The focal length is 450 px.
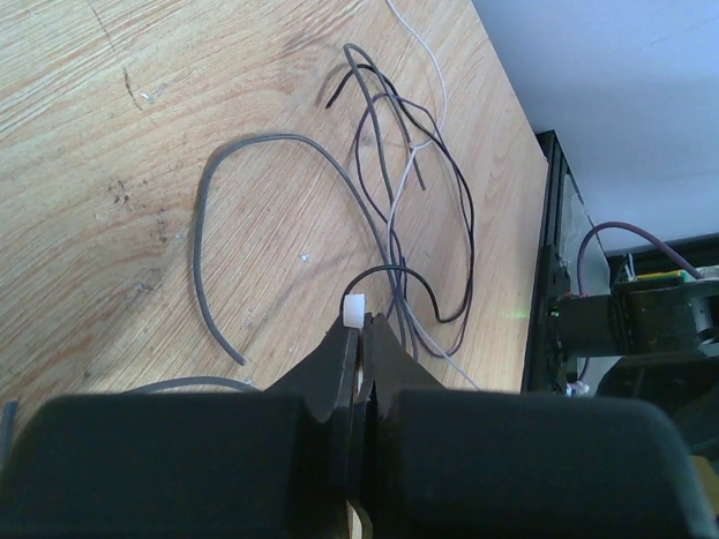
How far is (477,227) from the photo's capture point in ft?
1.297

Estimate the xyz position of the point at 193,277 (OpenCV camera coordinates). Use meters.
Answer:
(-0.067, 0.003, 0.181)

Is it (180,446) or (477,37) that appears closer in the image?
(180,446)

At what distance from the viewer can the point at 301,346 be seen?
218 mm

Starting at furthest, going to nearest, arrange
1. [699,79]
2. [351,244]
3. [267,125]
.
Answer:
[699,79]
[351,244]
[267,125]

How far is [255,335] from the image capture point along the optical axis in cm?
19.9

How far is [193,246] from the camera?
0.601ft

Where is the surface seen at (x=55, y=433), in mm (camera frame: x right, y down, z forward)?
(-22, 12, 33)

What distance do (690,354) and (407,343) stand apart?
147 mm

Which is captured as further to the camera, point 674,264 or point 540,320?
point 674,264

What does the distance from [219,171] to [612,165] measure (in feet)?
2.120

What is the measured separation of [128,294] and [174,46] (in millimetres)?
109

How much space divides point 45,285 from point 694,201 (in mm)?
801

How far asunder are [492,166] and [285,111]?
10.67 inches

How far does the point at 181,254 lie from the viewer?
178mm

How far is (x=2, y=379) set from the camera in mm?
129

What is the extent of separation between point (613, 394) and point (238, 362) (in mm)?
199

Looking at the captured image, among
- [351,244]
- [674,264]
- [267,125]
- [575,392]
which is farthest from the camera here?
[674,264]

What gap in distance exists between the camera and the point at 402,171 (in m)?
0.316

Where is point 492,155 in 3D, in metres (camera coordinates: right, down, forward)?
(0.133, -0.114, 0.452)

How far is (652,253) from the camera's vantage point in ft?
2.447

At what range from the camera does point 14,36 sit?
0.146m
